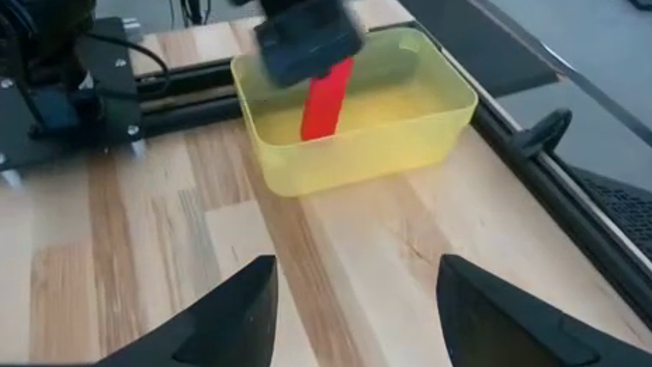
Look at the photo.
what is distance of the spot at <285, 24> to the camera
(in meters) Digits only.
0.248
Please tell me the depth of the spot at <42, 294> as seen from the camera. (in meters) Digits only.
0.316
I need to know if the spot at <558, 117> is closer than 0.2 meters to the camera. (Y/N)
N
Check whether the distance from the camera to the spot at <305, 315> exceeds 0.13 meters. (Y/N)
Y
